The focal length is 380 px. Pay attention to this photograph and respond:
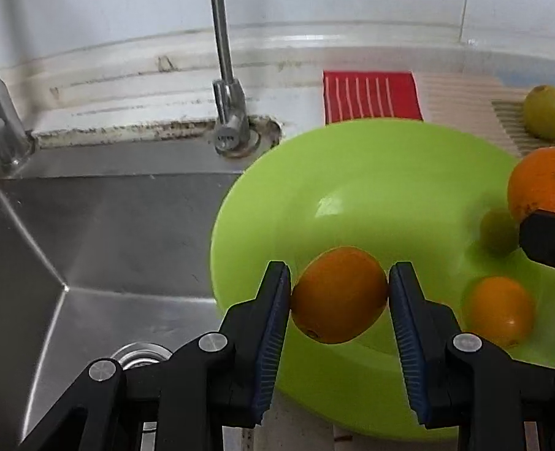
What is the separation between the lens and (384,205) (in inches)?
8.97

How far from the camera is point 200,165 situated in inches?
12.18

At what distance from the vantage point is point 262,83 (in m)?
0.355

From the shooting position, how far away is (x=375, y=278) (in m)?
0.115

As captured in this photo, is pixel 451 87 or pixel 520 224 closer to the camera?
pixel 520 224

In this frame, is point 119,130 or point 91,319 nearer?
point 119,130

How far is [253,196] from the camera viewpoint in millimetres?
222

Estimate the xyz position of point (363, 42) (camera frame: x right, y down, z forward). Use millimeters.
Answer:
(79, -173, 321)

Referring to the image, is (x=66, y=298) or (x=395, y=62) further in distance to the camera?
(x=66, y=298)

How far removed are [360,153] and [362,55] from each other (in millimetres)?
137

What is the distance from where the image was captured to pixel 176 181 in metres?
0.312

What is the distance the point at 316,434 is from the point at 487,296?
0.098m

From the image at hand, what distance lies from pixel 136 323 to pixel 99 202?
167 millimetres

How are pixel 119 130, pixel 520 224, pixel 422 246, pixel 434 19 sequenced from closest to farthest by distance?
pixel 520 224 → pixel 422 246 → pixel 434 19 → pixel 119 130

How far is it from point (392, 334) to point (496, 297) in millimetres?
52

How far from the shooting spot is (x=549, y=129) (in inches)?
9.81

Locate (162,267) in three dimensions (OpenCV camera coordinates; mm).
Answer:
(-128, 48, 406)

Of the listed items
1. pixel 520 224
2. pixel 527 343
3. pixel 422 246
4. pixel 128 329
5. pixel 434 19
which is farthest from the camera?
pixel 128 329

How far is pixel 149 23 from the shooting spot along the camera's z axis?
0.330 meters

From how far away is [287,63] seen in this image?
34.1 centimetres

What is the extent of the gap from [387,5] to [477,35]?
0.103 meters

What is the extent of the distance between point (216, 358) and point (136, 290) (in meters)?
0.411

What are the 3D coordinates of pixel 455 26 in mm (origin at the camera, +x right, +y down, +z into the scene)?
(172, -196, 304)
